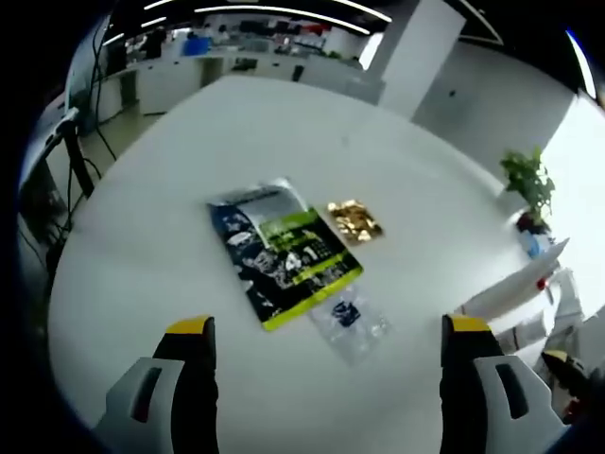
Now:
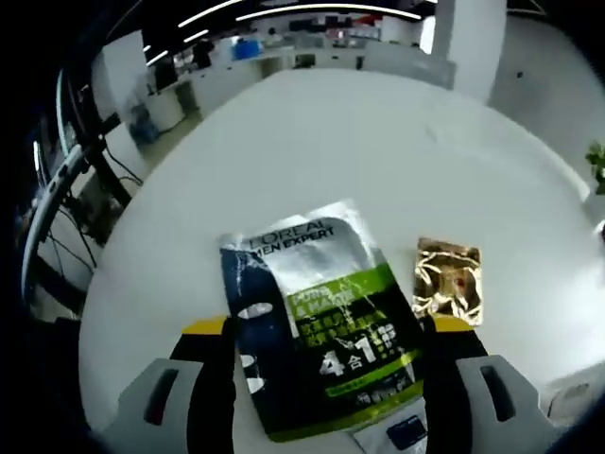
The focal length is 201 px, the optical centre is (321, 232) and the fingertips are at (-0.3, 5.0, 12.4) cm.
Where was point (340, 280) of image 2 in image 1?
[288, 217]
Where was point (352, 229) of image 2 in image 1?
[291, 192]
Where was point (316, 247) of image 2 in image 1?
[270, 201]
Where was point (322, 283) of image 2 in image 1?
[278, 219]
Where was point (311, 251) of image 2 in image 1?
[268, 203]
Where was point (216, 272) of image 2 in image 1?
[204, 218]
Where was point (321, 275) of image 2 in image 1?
[277, 215]
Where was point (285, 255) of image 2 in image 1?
[251, 206]
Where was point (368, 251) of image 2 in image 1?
[302, 203]
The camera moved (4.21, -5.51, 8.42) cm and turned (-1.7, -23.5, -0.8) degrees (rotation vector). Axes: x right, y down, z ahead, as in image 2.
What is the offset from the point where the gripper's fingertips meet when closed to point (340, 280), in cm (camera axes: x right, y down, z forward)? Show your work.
Match in image 1: (288, 217)
Lens distortion: small
Without the rotation = (288, 217) rotated by (1.7, 23.5, 0.8) degrees = (372, 211)
Disparity in y = 211 - 280 = -69 px
Pixels from centre = 211 - 232 = -21 px
Depth = (focal length * move down - pixels from centre * move ahead) / disparity = (201 * (-5.51) - (-21) * 8.42) / (-69) = (-1107.51 - (-176.82)) / (-69) = -930.69 / (-69) = 13.5 cm
Right of the camera = (x - centre x) * depth / focal length = (340 - 321) * 13.5 / 201 = 1.3 cm
Down from the camera = (y - centre y) * depth / focal length = (280 - 232) * 13.5 / 201 = 3.2 cm
From the fingertips = (right, down, depth) - fingertips = (1.3, 3.2, 13.5) - (-0.3, 5.0, 12.4) = (1.6, -1.8, 1.1) cm
If I closed now, would that point be between the fingertips? maybe
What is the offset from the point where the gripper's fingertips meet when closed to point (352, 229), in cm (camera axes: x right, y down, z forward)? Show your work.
Match in image 1: (291, 192)
Lens distortion: small
Without the rotation = (291, 192) rotated by (1.7, 23.5, 0.8) degrees = (376, 185)
Disparity in y = 185 - 229 = -44 px
Pixels from centre = 185 - 232 = -47 px
Depth = (focal length * move down - pixels from centre * move ahead) / disparity = (201 * (-5.51) - (-47) * 8.42) / (-44) = (-1107.51 - (-395.74)) / (-44) = -711.77 / (-44) = 16.2 cm
Right of the camera = (x - centre x) * depth / focal length = (352 - 321) * 16.2 / 201 = 2.5 cm
Down from the camera = (y - centre y) * depth / focal length = (229 - 232) * 16.2 / 201 = -0.2 cm
From the fingertips = (right, down, depth) - fingertips = (2.5, -0.2, 16.2) - (-0.3, 5.0, 12.4) = (2.8, -5.2, 3.8) cm
If I closed now, would that point be between the fingertips? no
